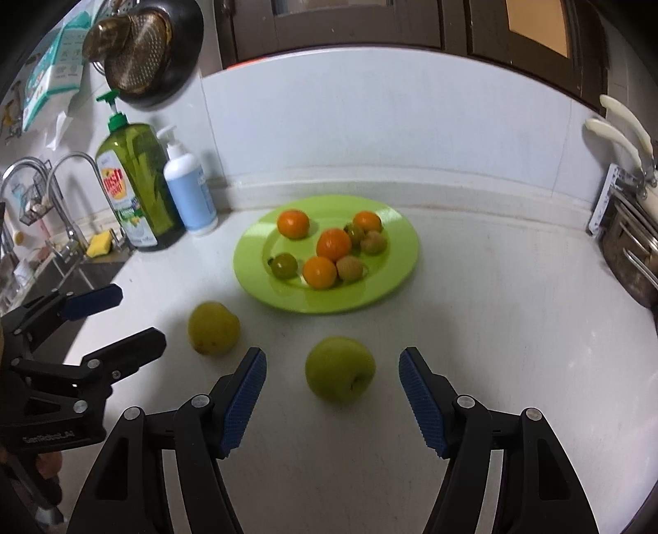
[request] width of the orange located at x=318, y=271 more than 1.4 centimeters?
(a) Yes (b) No
[reply] (a)
[request] Pick down or up: on screen, which way is the green apple located at x=341, y=368 from the orange located at x=318, y=271?
(a) up (b) down
[reply] (b)
[request] which direction in depth does the green apple located at x=341, y=368 travel to get to the orange located at x=318, y=271: farther from the camera or closer to it?
(a) farther (b) closer
[reply] (a)
[request] Relative to where the green apple located at x=341, y=368 is, is the lime-green plate located at x=261, y=242 farther from the lens or closer to it?
(a) closer (b) farther
[reply] (b)
[request] Relative to the photo, should the green apple located at x=341, y=368 be pushed down or up so it arrives at the lime-green plate located at x=261, y=242?
(a) up (b) down
[reply] (a)
